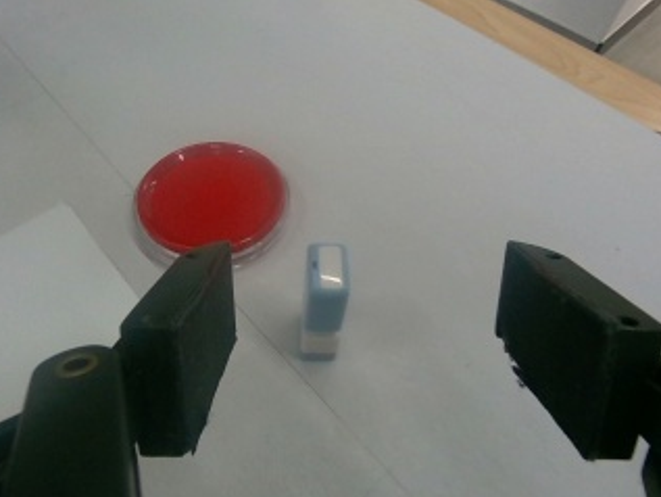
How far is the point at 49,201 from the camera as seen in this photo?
242 mm

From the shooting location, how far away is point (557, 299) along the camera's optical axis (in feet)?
0.264

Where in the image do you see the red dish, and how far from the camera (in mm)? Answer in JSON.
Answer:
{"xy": [211, 197], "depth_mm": 235}

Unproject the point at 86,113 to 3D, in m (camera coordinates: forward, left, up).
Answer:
(0.282, 0.153, 0.085)

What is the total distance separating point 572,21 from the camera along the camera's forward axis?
1.443 metres

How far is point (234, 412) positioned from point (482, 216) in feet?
0.554

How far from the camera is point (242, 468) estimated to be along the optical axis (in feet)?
0.577

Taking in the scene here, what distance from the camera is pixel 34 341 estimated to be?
0.197 m

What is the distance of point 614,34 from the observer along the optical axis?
1.469 metres

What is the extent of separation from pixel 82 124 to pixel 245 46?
0.424 ft

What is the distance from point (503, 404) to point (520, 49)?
1.067 ft

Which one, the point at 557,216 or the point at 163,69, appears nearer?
the point at 557,216

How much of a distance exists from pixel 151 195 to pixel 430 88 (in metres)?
0.207

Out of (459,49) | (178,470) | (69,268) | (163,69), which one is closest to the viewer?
(178,470)

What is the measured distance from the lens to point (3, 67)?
0.301m

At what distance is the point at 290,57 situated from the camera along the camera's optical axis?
332 mm

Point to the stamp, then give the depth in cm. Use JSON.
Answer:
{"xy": [324, 299], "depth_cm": 15.8}

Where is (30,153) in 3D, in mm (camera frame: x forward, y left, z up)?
(259, 174, 55)

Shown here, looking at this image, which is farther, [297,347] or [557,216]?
[557,216]
